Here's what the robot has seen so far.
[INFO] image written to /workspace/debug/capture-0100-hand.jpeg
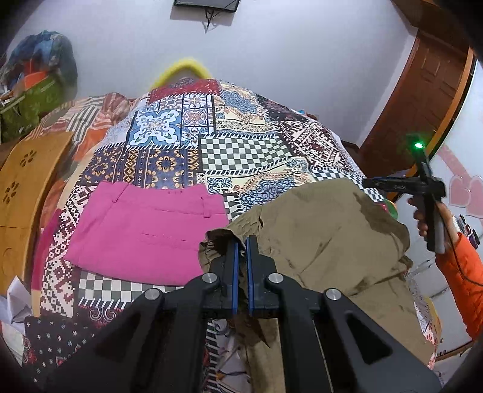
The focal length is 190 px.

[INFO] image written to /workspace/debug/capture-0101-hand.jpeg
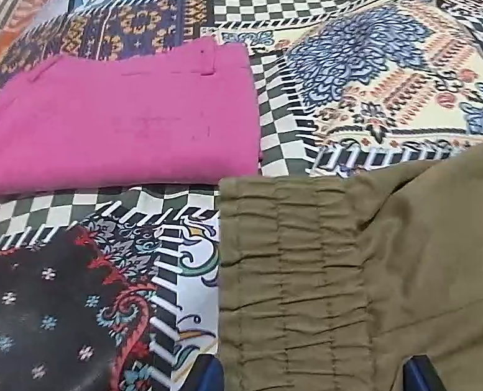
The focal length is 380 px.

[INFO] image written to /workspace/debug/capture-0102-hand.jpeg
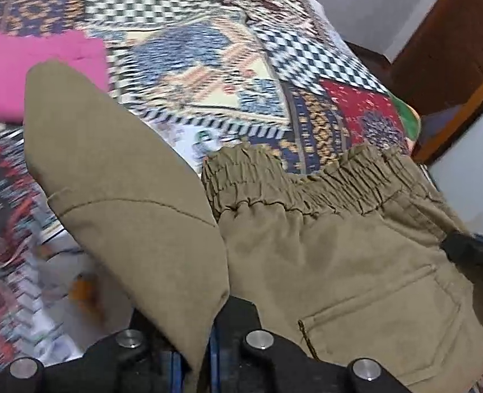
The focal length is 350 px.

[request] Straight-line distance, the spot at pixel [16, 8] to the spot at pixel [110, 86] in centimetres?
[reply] approx. 21.4 cm
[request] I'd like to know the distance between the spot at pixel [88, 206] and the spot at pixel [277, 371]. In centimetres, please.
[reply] approx. 6.9 cm
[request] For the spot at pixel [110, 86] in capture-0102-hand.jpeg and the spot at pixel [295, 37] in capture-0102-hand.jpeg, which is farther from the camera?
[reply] the spot at pixel [295, 37] in capture-0102-hand.jpeg
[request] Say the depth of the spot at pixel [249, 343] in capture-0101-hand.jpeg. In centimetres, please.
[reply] approx. 11.1 cm
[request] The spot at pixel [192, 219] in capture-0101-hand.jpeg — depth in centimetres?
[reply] approx. 20.0 cm
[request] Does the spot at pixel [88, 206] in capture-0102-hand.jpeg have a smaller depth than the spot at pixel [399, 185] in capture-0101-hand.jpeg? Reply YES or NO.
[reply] YES
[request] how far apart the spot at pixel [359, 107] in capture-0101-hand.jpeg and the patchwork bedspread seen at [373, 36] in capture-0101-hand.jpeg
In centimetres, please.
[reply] approx. 7.9 cm
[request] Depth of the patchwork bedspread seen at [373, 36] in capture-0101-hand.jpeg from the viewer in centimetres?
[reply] approx. 24.9 cm
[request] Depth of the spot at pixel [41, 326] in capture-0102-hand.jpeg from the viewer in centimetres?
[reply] approx. 17.3 cm
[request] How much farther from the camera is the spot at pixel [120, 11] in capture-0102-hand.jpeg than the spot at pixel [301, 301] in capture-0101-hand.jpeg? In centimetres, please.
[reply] 32.0 cm
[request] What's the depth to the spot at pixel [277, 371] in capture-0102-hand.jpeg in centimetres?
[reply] approx. 7.0 cm
